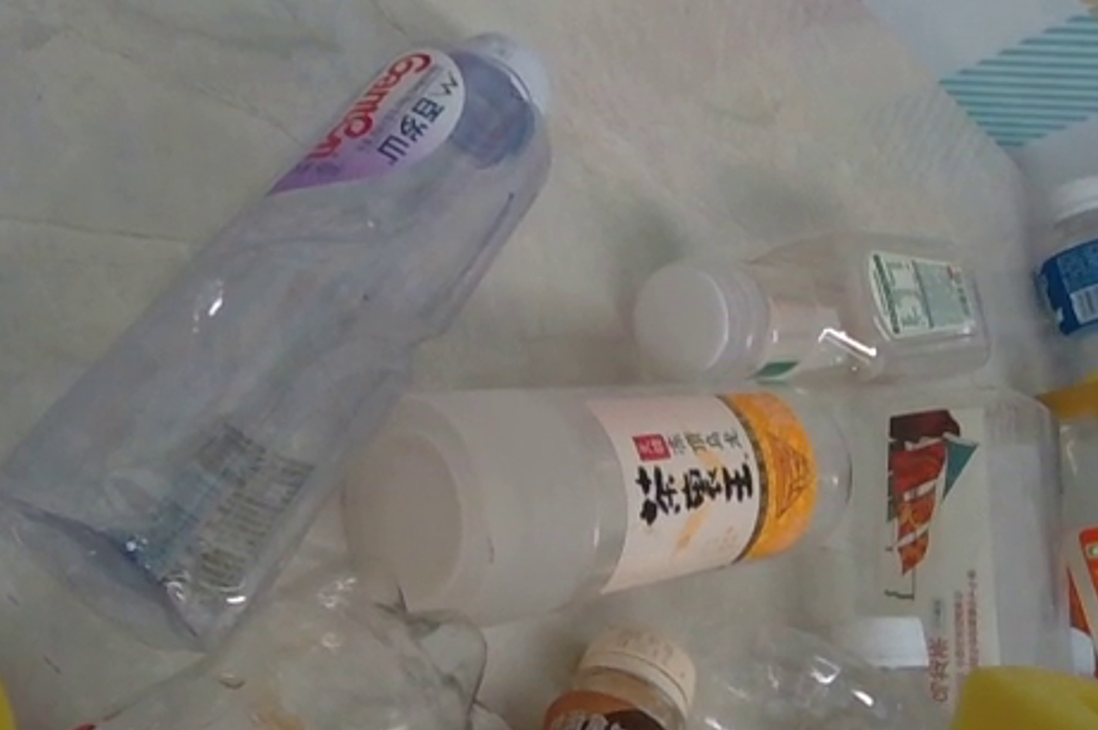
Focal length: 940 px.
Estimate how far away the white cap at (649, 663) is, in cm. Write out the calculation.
Real size ≈ 2.9 cm
Endpoints: (595, 640), (693, 683)
Apparent size = √((693 - 595)² + (683 - 640)²) = 107 px
Depth = focal length × real size / apparent size = 940 × 2.9 / 107 = 25.5 cm
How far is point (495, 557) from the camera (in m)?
0.203
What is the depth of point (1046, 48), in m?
0.539
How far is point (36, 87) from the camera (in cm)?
21.7
